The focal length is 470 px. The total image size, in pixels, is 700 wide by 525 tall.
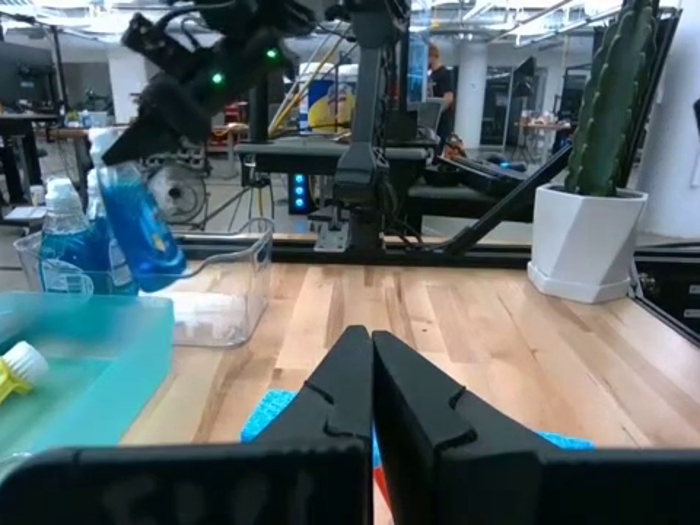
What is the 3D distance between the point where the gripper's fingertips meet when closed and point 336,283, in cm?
58.3

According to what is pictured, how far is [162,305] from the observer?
17.52 inches

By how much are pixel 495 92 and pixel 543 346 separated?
399.6 centimetres

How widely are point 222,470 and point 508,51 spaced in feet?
14.889

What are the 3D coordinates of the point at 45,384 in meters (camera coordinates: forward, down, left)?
(0.437, 0.117, 0.291)

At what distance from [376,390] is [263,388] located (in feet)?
1.259

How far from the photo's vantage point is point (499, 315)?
61.5 cm

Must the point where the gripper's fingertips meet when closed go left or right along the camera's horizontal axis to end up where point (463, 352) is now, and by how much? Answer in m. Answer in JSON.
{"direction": "right", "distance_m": 0.118}

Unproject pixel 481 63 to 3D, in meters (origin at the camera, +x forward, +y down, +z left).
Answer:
(4.039, -1.688, -1.116)

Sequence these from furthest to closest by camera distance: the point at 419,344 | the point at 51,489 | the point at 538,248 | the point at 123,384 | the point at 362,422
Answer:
the point at 538,248 → the point at 419,344 → the point at 123,384 → the point at 362,422 → the point at 51,489

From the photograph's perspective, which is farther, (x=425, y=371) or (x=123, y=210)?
(x=123, y=210)

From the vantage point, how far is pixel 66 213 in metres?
0.465

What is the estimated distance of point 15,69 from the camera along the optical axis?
360.6 cm

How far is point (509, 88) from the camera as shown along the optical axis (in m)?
4.060

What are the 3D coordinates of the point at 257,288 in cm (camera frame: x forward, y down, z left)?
(57.2, 3.1, 11.3)

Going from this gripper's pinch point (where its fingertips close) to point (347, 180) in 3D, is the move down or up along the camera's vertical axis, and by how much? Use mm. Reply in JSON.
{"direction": "up", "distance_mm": 142}

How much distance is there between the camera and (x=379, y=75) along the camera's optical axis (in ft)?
2.206

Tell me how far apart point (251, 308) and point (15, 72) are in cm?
426.5

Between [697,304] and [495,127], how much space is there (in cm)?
337.5

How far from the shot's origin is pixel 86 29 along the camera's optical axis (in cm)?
407.9

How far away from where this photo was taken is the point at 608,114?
26.63 inches

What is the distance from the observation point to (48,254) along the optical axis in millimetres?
467

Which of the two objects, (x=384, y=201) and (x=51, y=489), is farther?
(x=384, y=201)

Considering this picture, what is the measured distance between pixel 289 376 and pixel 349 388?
0.411 metres

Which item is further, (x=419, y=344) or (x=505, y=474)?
(x=419, y=344)

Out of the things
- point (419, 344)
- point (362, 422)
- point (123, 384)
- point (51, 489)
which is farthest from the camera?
point (419, 344)

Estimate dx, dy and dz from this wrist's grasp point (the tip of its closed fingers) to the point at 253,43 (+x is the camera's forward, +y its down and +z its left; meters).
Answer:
(0.329, -0.225, 0.097)
